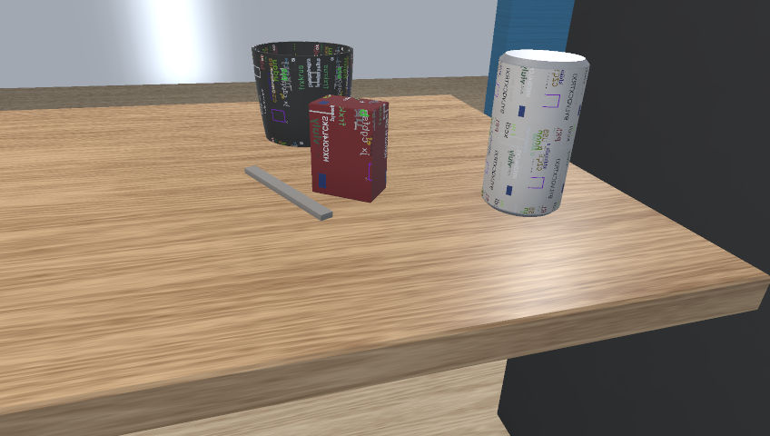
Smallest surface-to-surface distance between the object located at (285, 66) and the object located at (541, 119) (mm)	186 millimetres
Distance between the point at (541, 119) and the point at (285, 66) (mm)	265 millimetres
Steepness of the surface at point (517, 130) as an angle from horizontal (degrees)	90°
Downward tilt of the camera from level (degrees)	27°
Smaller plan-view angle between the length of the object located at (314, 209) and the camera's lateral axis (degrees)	49°
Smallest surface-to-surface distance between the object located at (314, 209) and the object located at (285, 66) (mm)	76 millimetres
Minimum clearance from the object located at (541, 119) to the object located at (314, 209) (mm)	129 millimetres
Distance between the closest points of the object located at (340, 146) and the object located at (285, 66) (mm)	87 millimetres
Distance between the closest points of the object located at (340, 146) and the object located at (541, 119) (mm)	84 millimetres
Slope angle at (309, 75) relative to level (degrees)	87°
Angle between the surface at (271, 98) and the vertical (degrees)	5°
